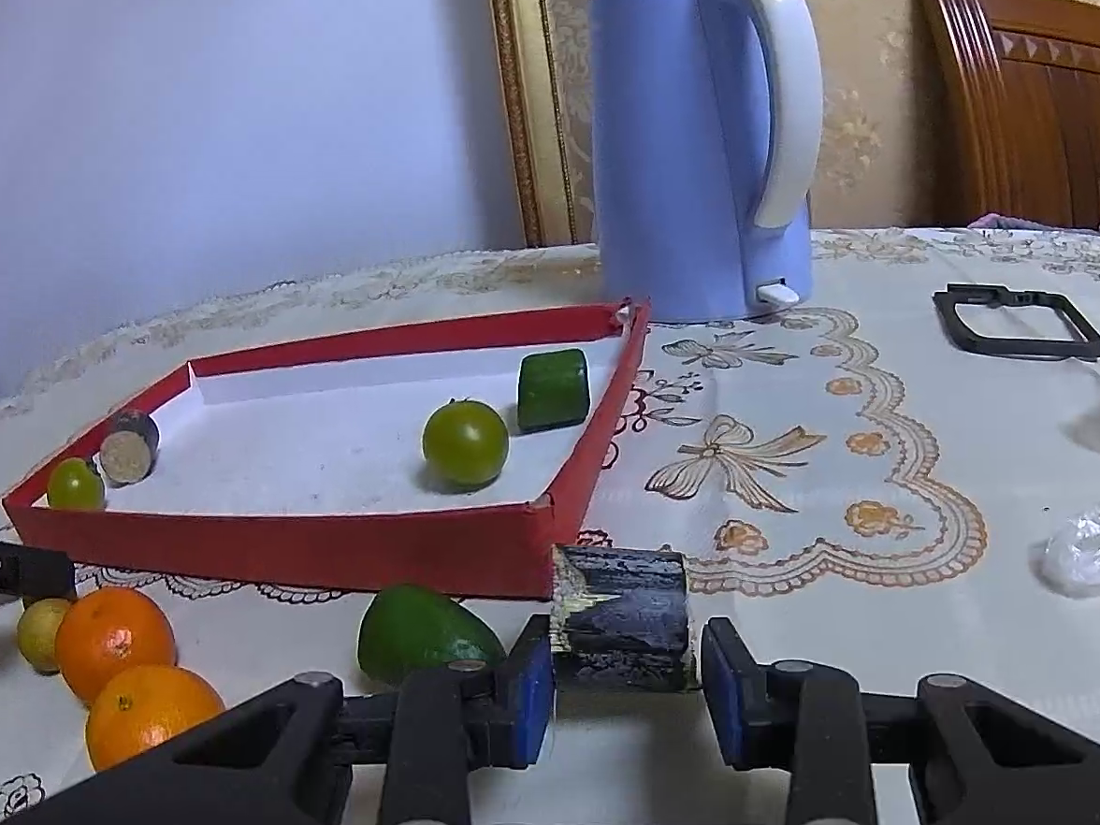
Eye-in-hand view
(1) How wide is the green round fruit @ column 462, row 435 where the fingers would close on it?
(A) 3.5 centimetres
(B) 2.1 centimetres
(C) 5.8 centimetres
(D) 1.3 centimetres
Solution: (A)
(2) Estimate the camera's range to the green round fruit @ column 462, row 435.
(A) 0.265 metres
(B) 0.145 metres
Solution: (A)
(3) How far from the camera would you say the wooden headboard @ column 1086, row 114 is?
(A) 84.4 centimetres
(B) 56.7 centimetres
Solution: (A)
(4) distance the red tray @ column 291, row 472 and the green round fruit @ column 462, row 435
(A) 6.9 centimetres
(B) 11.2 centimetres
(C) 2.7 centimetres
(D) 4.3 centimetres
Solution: (B)
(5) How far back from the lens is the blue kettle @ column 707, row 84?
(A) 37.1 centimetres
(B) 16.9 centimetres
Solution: (A)
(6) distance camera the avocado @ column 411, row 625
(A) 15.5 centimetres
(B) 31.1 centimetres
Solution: (A)
